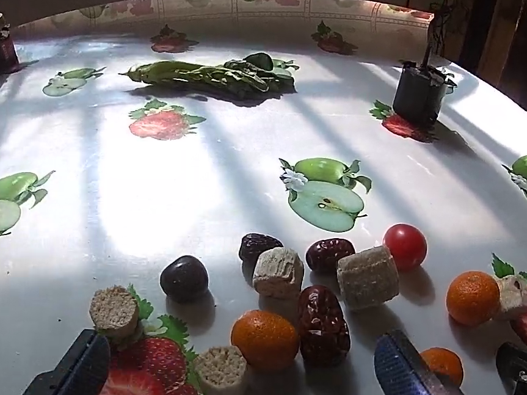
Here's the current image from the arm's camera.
Going left to right through the image, is the orange at (266, 337) the first of the tan chunk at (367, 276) and the orange at (266, 337) you would count?
=> yes
If I'm facing the camera, should I look to my left or right of the tan chunk to find the orange at (266, 337)?
=> right
